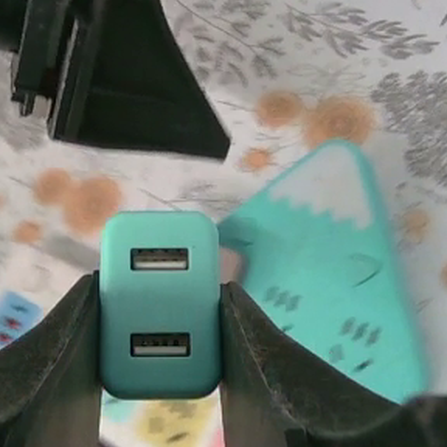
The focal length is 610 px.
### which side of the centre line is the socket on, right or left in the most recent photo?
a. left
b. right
b.

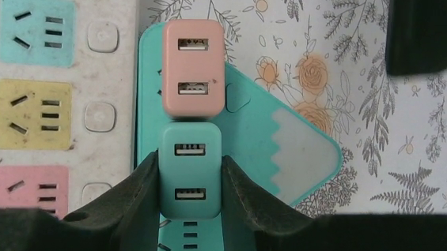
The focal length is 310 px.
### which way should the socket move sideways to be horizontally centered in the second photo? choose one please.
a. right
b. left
a.

